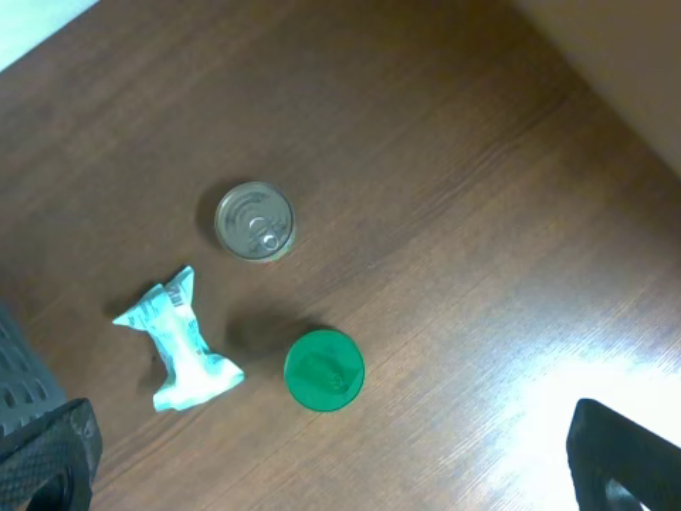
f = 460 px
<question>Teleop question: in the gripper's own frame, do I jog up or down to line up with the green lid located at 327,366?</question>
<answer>down</answer>
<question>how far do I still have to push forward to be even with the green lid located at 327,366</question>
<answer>approximately 22.7cm</answer>
